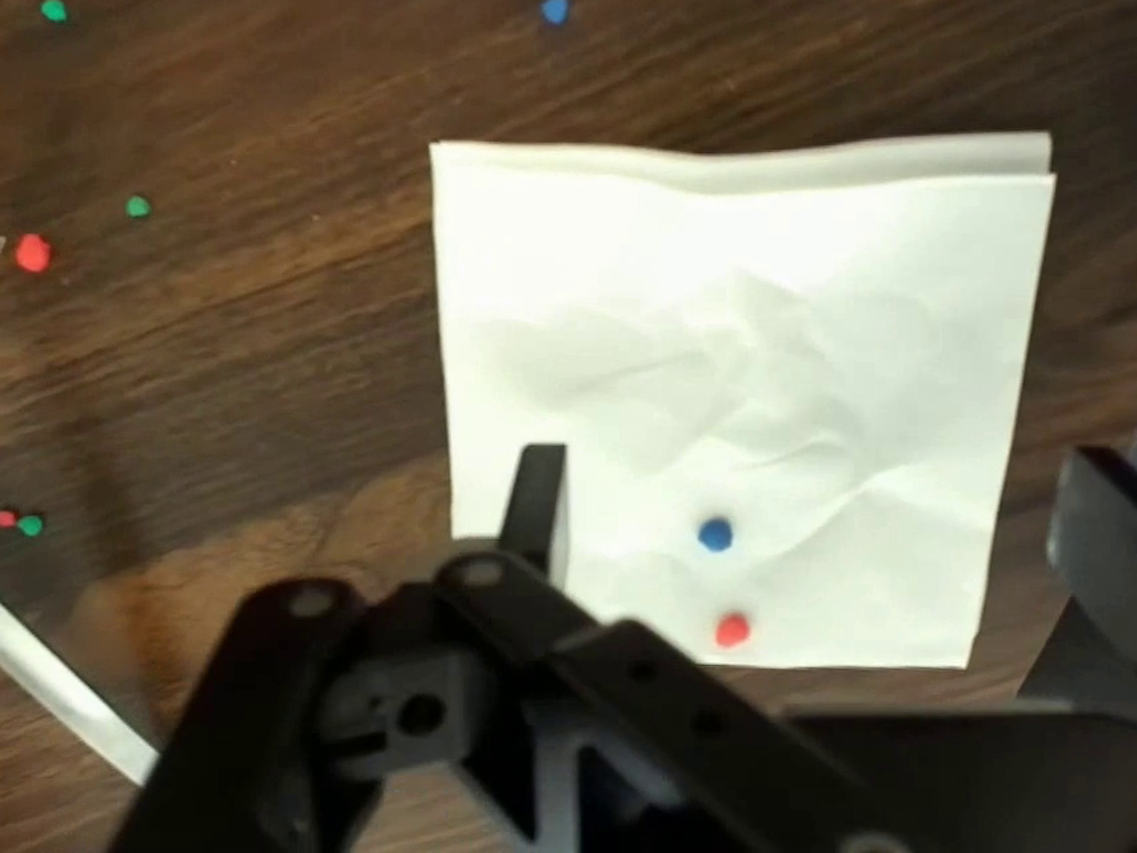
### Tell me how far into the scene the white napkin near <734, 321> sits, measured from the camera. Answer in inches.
Roughly 8.0 inches from the viewpoint.

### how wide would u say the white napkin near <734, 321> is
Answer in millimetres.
I'd estimate 122 millimetres.

